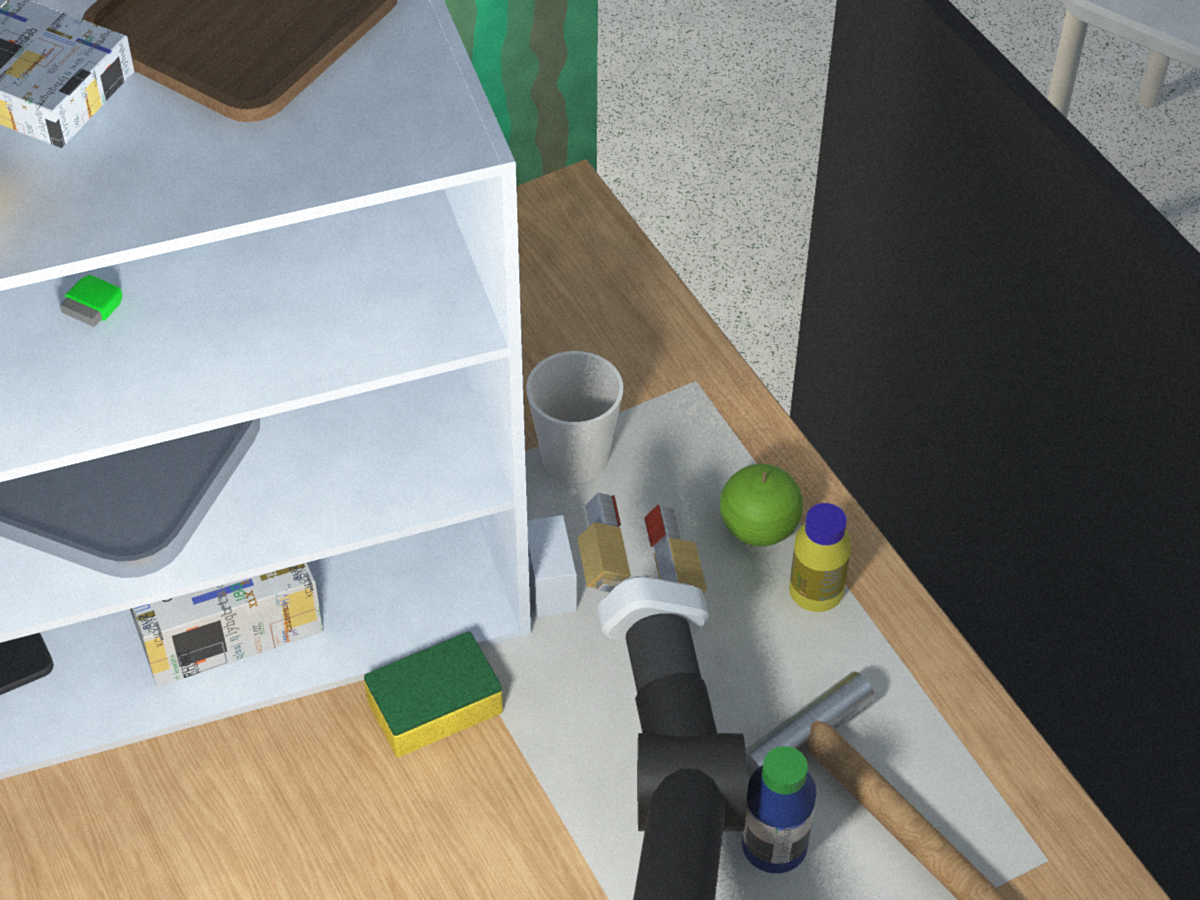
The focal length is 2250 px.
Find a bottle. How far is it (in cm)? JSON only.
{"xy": [820, 559], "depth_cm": 167.9}
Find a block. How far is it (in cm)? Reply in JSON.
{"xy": [551, 567], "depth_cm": 169.4}
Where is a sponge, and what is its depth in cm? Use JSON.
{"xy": [433, 693], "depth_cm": 163.9}
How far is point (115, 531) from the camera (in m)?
1.557
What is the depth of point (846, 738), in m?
1.660
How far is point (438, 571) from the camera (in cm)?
174.1
